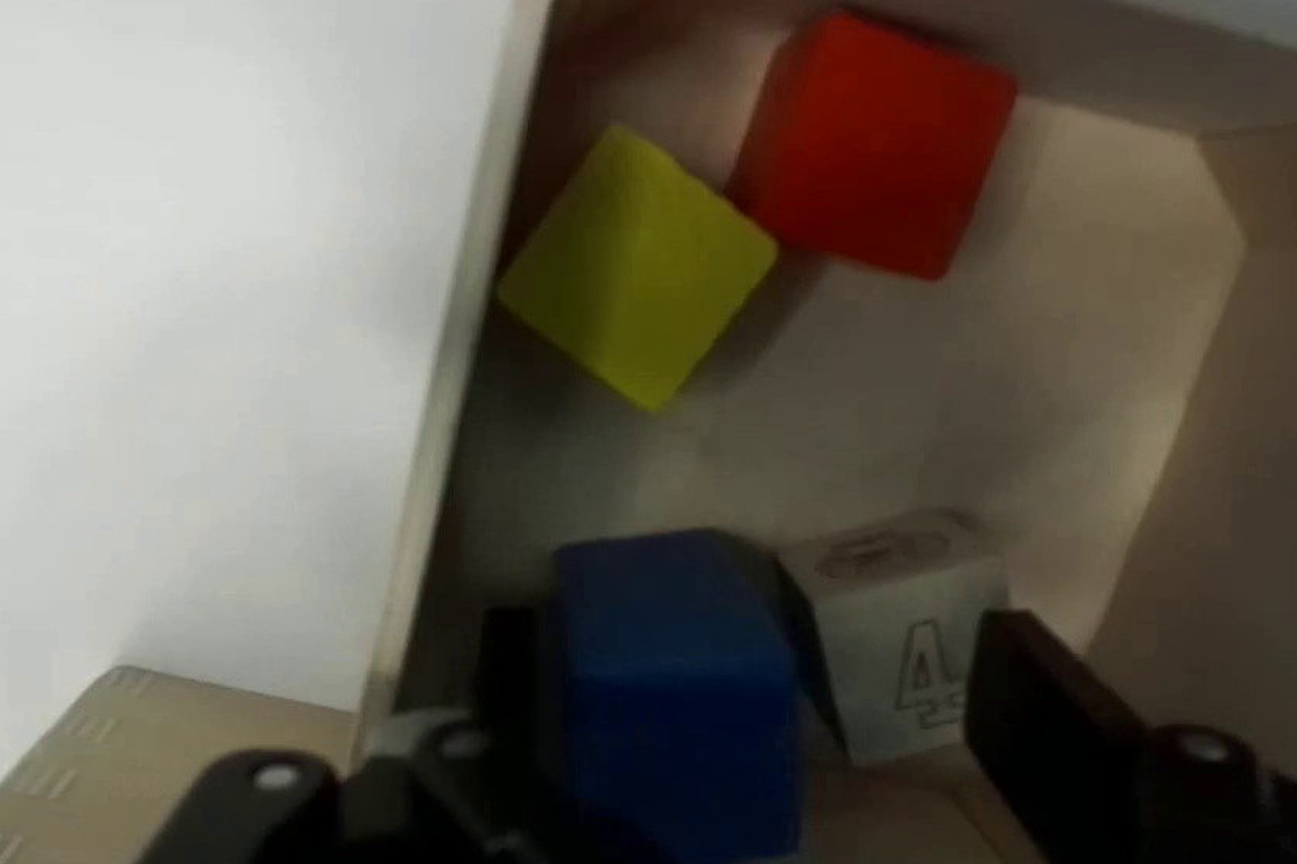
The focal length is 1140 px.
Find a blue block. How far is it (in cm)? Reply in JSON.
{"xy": [682, 709], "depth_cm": 15.3}
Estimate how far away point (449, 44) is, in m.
0.18
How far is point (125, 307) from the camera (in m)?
0.19
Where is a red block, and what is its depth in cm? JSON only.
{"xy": [900, 150], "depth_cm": 15.9}
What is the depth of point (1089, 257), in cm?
19.4
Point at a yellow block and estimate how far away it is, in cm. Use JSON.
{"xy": [642, 270], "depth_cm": 16.2}
